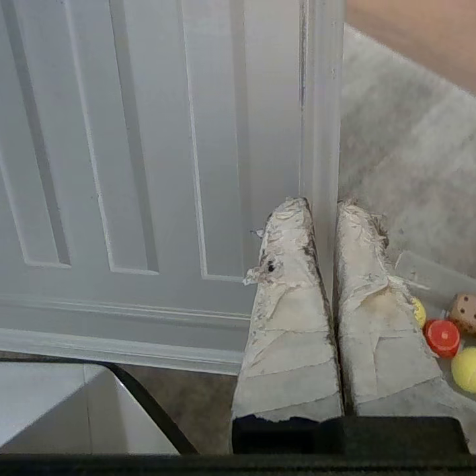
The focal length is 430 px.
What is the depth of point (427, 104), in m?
0.920
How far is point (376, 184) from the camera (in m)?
0.829
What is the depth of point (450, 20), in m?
1.053
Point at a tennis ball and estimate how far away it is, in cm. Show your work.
Pixel: (475, 370)
Edge pixels: (475, 346), (475, 394)
Apparent size = 394 - 346 = 48 px
Actual size ≈ 6.8 cm
Depth = focal length · actual size / apparent size = 430 · 6.8 / 48 = 60.9 cm
